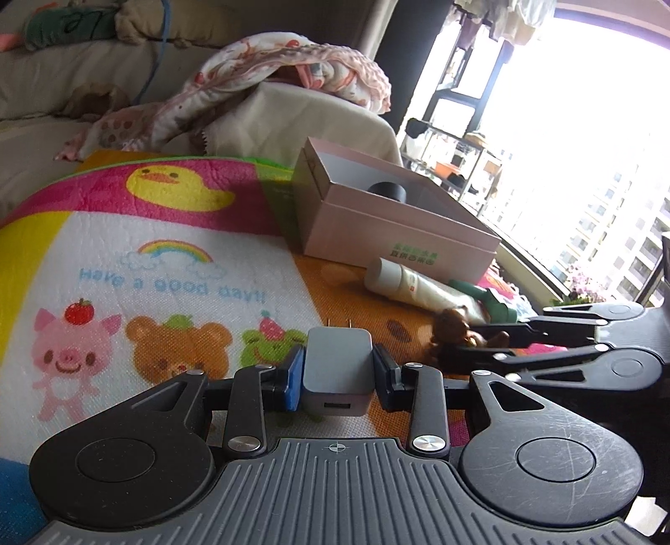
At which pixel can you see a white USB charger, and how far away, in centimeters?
[338, 369], 13.1 centimeters

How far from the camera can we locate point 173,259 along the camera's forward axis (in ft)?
0.648

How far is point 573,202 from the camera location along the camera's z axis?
73.16 inches

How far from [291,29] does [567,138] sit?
2.190m

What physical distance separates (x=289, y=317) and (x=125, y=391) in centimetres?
11.2

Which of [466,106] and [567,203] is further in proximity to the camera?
[466,106]

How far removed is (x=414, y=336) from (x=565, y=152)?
2576 mm

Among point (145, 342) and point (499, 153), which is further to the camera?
point (499, 153)

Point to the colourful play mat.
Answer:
[126, 260]

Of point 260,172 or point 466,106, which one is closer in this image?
point 260,172

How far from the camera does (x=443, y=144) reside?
2.545m

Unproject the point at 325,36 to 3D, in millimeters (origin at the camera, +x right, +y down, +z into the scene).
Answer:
(-32, -793, 813)

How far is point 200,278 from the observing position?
194 millimetres

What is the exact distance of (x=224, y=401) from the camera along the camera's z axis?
0.088m

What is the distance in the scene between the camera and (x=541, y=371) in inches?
4.67

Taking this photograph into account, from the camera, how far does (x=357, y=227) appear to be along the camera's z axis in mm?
259

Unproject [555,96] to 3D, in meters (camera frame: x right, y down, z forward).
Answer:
(1.747, -1.431, 1.718)

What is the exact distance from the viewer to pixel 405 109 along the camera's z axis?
106.3cm

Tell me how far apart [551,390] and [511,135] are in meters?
2.797
